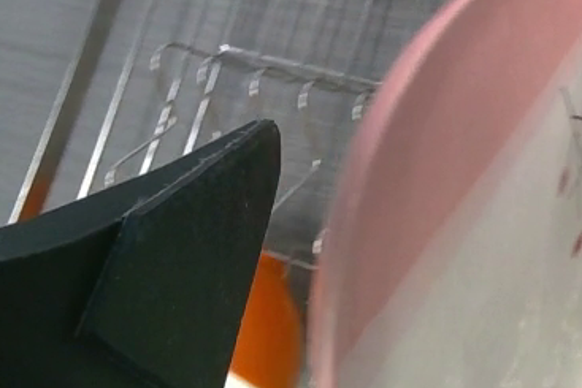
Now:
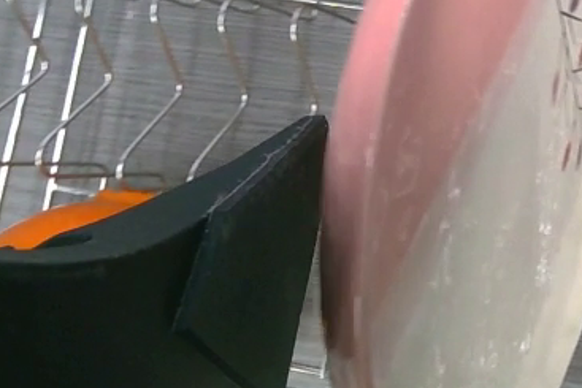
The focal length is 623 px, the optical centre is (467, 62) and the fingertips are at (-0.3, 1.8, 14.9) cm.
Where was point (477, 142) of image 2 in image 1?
[471, 219]
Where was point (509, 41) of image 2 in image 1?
[509, 139]
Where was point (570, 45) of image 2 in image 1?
out of view
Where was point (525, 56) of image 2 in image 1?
[527, 152]
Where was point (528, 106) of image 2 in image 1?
[531, 196]
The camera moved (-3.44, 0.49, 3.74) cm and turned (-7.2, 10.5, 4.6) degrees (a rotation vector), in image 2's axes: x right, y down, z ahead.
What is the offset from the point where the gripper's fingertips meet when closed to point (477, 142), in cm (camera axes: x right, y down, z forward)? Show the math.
Same point in image 1: (471, 219)
Lens distortion: small
Corrected for the turn = (471, 219) rotated by (7.2, -10.5, -4.6) degrees = (366, 143)
Parallax in x = 366 - 477 = -111 px
Pixels from centre = 366 - 467 = -101 px
Depth = (focal length × move right - pixels from centre × move ahead) / parallax = (623 × (-3.44) - (-101) × 3.74) / (-111) = (-2143.12 - (-377.74)) / (-111) = -1765.38 / (-111) = 15.9 cm
Right of the camera = (x - centre x) × depth / focal length = (477 - 467) × 15.9 / 623 = 0.3 cm
Down from the camera = (y - centre y) × depth / focal length = (142 - 62) × 15.9 / 623 = 2.0 cm
Offset = (right, down, depth) - fingertips = (0.3, 2.0, 15.9) - (-0.3, 1.8, 14.9) = (0.6, 0.2, 1.0) cm
Would the fingertips close on that exact spot? yes
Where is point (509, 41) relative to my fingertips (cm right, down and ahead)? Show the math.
Same point in image 1: (509, 139)
Lens distortion: small
Corrected for the turn = (509, 139) rotated by (7.2, -10.5, -4.6) degrees = (397, 61)
Parallax in x = 397 - 509 = -112 px
Pixels from centre = 397 - 467 = -70 px
Depth = (focal length × move right - pixels from centre × move ahead) / parallax = (623 × (-3.44) - (-70) × 3.74) / (-112) = (-2143.12 - (-261.8)) / (-112) = -1881.32 / (-112) = 16.8 cm
Right of the camera = (x - centre x) × depth / focal length = (509 - 467) × 16.8 / 623 = 1.1 cm
Down from the camera = (y - centre y) × depth / focal length = (41 - 62) × 16.8 / 623 = -0.6 cm
Offset = (right, down, depth) - fingertips = (1.1, -0.6, 16.8) - (-0.3, 1.8, 14.9) = (1.4, -2.4, 1.9) cm
Would the fingertips close on that exact spot? no
